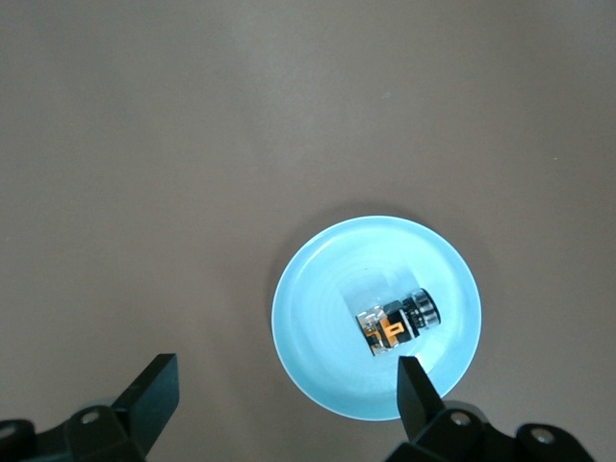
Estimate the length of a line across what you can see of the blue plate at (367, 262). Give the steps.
True size ≈ 18.5 cm
Edges: (282, 362), (468, 271)
Size in the image = √((468 - 282)² + (362 - 271)²) = 207 px
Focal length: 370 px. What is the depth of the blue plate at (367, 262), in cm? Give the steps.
Distance = focal length · true size / size in the image = 370 · 18.5 / 207 = 33.1 cm
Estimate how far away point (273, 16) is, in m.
0.33
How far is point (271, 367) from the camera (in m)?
0.35
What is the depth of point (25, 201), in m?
0.34
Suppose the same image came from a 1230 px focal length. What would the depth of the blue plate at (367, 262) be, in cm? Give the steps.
Distance = focal length · true size / size in the image = 1230 · 18.5 / 207 = 109.9 cm
